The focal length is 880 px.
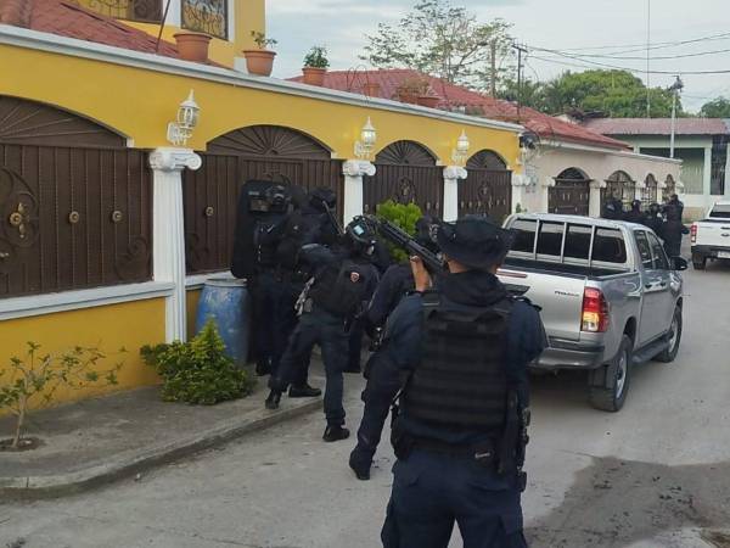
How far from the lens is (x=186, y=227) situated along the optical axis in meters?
8.63

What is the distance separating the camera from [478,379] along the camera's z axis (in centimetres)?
317

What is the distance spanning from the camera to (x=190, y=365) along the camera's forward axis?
298 inches

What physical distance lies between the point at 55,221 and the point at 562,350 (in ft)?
14.1

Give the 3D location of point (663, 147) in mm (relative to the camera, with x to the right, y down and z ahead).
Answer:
(13951, -5882, 41000)

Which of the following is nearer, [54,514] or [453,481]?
[453,481]

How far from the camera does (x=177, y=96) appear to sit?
818 cm

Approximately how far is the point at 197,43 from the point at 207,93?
0.65 m

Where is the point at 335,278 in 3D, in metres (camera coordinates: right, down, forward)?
(-0.22, 0.03, 6.37)

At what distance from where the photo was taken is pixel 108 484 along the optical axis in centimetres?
555

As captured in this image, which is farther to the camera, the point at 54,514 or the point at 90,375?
the point at 90,375

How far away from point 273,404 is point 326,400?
2.43 feet

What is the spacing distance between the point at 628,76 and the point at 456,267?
225ft

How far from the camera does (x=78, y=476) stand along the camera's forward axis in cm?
541

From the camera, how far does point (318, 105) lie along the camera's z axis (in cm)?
1040

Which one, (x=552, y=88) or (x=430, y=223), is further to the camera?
(x=552, y=88)

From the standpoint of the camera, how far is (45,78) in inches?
271

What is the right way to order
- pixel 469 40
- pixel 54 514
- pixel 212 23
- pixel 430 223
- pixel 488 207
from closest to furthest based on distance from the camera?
pixel 54 514 → pixel 430 223 → pixel 212 23 → pixel 488 207 → pixel 469 40

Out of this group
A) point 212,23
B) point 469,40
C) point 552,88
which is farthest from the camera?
point 552,88

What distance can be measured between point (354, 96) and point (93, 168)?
4342mm

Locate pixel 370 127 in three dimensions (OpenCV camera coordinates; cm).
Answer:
(7, -187, 1119)

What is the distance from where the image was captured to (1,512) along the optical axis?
16.6 ft

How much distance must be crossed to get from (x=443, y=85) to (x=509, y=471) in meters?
17.9
